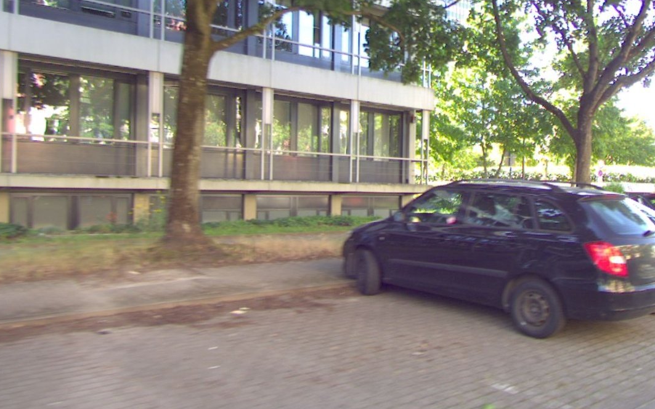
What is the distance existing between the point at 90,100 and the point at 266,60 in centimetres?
538

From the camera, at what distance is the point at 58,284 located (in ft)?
23.5

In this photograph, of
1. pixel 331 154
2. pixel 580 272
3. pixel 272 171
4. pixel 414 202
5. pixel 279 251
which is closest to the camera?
pixel 580 272

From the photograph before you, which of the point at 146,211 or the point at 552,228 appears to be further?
the point at 146,211

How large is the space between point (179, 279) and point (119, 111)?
12.6 m

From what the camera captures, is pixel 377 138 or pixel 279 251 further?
pixel 377 138

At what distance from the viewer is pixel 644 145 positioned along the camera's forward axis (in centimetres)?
5394

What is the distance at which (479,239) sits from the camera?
6483 mm

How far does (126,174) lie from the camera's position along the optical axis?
17.1 meters

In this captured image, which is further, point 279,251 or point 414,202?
point 279,251

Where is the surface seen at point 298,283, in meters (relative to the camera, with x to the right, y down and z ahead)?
(-0.36, 0.96, 7.86)

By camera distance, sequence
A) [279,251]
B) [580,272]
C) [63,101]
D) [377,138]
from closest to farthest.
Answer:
[580,272] → [279,251] → [63,101] → [377,138]

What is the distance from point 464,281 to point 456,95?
23.8 meters

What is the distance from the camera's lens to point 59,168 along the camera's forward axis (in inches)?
674

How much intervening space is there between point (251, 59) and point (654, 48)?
12491mm

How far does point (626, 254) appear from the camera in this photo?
5.54 meters

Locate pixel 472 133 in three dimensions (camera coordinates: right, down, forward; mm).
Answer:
(6566, -3072, 27402)

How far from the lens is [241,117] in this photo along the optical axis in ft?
67.3

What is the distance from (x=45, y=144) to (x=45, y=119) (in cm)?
304

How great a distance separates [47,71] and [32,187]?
3.08 m

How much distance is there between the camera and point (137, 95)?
1831 cm

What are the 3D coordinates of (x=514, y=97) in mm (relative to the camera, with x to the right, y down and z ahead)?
(8547, -4724, 27472)

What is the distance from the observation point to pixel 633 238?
5.63 m
